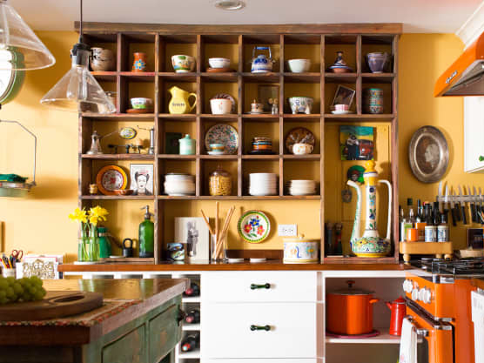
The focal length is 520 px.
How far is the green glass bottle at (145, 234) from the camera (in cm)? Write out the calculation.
Edge pixels: (146, 205), (145, 257)
True size ≈ 35.7 cm
Apparent size = √((146 − 145)² + (257 − 205)²) = 52 px
Depth = focal length × true size / apparent size = 520 × 35.7 / 52 = 357.0 cm
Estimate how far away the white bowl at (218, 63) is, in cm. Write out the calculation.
Edge pixels: (208, 63), (230, 62)
True size ≈ 14.7 cm
Apparent size = √((230 − 208)² + (63 − 62)²) = 22 px
Depth = focal length × true size / apparent size = 520 × 14.7 / 22 = 347.5 cm
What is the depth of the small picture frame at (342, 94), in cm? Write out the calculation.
Edge pixels: (340, 85), (335, 105)
True size ≈ 14.7 cm
Apparent size = √((340 − 335)² + (105 − 85)²) = 21 px
Depth = focal length × true size / apparent size = 520 × 14.7 / 21 = 364.0 cm
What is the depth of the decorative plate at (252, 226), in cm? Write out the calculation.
Edge pixels: (237, 226), (271, 226)
True size ≈ 23.6 cm
Apparent size = 271 − 237 = 34 px
Depth = focal length × true size / apparent size = 520 × 23.6 / 34 = 360.9 cm
